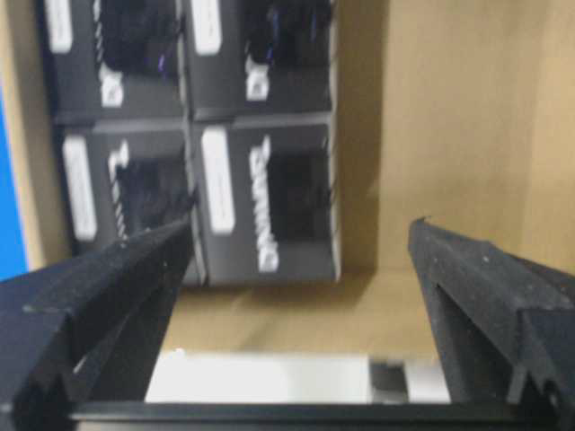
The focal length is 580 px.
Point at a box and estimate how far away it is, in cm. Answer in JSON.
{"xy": [265, 200], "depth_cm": 20.3}
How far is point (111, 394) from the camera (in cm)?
11.6
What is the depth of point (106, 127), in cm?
20.0
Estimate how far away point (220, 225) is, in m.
0.208
